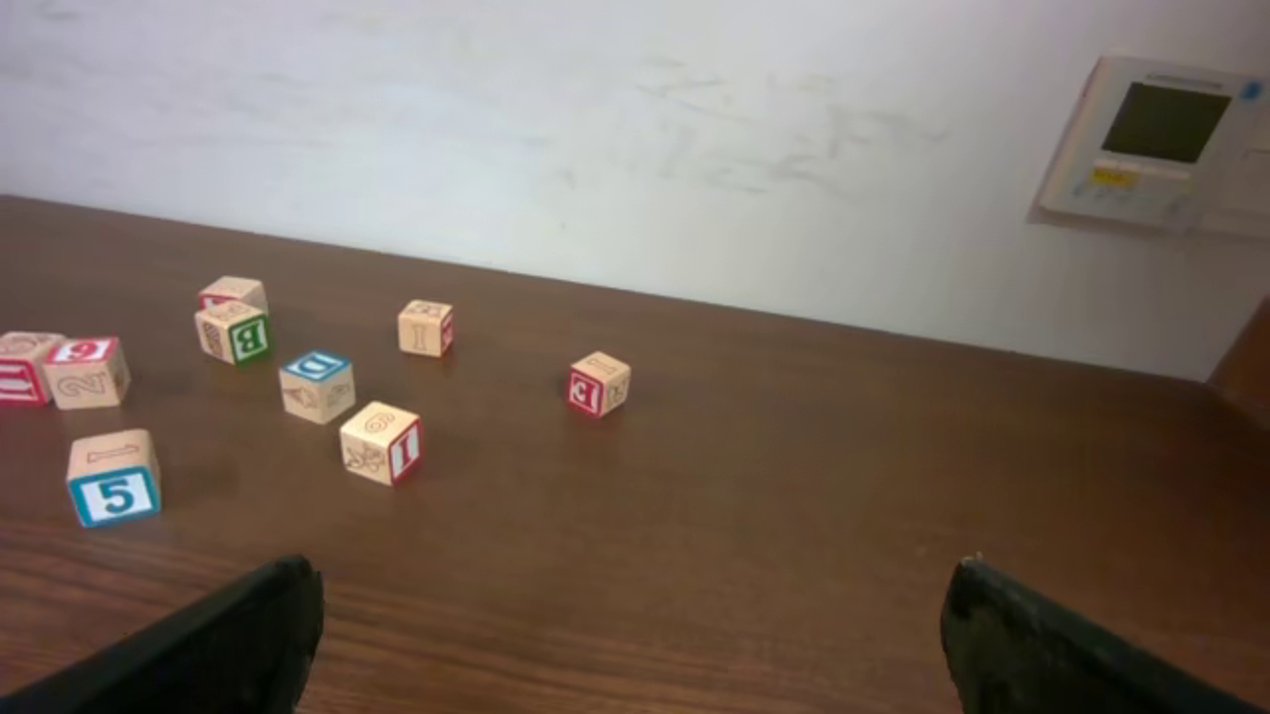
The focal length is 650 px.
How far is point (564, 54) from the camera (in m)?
0.540
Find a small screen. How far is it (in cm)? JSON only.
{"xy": [1159, 145], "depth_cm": 52.6}
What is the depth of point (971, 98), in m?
0.533
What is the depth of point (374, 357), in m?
0.461
